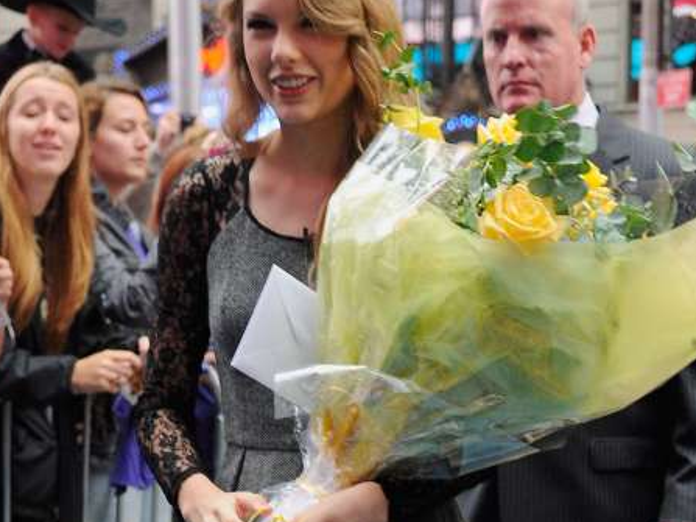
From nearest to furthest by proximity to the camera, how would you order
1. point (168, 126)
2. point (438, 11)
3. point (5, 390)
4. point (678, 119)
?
point (5, 390) → point (168, 126) → point (678, 119) → point (438, 11)

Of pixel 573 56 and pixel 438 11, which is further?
pixel 438 11

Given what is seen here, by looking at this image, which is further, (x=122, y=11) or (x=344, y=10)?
(x=122, y=11)

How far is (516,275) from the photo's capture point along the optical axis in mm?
2040

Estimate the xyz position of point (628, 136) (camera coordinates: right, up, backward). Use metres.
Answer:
(0.63, 0.28, -3.33)

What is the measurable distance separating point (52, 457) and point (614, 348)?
2.64m

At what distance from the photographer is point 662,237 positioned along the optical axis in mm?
2114

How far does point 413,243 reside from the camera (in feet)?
6.72

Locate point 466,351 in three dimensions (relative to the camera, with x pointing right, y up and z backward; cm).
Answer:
(17, -13, -208)

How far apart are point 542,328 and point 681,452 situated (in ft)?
4.14

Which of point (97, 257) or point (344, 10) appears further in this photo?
point (97, 257)

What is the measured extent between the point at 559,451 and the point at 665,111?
1883cm

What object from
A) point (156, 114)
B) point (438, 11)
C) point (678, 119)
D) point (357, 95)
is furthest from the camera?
point (438, 11)

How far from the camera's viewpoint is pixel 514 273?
2040mm

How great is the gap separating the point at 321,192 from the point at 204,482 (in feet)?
1.76

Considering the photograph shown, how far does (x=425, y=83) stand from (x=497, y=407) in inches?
21.3

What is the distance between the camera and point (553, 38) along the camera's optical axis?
3421 millimetres

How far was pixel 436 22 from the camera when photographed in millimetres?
27947

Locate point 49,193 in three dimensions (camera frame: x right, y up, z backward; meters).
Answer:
(-0.95, 0.21, -4.63)

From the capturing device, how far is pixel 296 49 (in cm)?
244

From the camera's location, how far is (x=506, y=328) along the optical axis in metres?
2.08

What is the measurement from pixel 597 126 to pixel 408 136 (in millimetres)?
1264

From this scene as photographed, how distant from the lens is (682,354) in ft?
7.10
